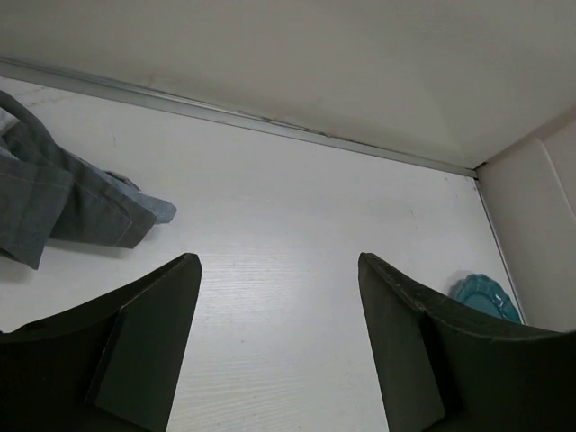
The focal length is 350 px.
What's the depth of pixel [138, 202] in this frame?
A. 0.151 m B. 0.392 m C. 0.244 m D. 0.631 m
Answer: B
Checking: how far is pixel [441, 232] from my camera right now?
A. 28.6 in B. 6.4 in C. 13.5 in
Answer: A
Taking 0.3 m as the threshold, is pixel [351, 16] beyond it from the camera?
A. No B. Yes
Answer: B
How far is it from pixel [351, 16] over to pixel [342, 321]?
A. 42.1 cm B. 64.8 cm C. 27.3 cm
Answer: A
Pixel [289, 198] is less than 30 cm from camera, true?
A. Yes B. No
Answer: B
